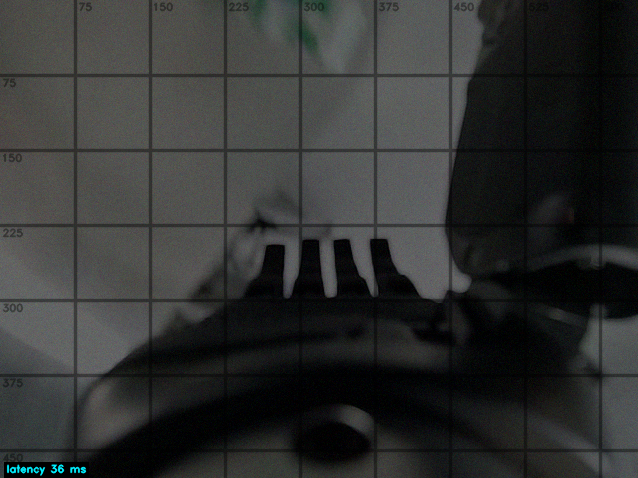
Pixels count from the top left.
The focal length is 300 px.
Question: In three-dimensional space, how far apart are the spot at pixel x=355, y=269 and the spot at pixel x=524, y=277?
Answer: 0.059 meters

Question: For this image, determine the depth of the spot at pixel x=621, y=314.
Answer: 0.060 meters

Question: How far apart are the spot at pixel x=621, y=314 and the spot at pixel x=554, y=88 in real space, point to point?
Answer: 0.055 meters

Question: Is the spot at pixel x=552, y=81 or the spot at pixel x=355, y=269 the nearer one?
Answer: the spot at pixel x=552, y=81

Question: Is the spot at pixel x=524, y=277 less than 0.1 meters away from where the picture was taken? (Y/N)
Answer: Y

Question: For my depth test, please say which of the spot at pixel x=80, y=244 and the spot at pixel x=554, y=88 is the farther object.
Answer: the spot at pixel x=80, y=244

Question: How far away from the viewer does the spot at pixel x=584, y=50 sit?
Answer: 0.073 meters

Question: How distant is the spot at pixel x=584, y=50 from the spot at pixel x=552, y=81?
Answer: 0.009 meters

